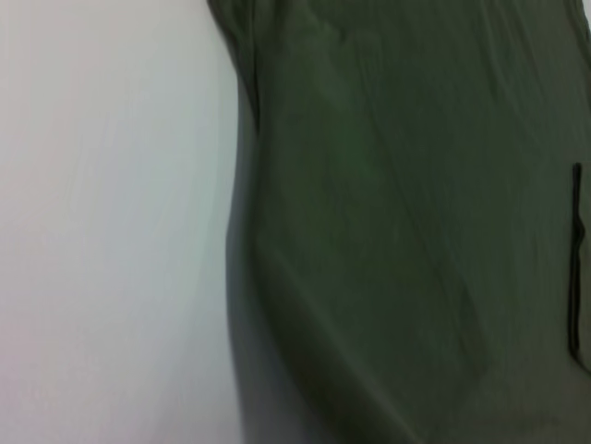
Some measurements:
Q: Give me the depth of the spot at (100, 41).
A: 7.3 inches
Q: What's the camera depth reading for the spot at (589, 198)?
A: 19.4 inches
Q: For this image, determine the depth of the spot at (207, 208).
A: 7.9 inches
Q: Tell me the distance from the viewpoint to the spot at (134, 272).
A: 6.9 inches
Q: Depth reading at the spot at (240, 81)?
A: 8.9 inches
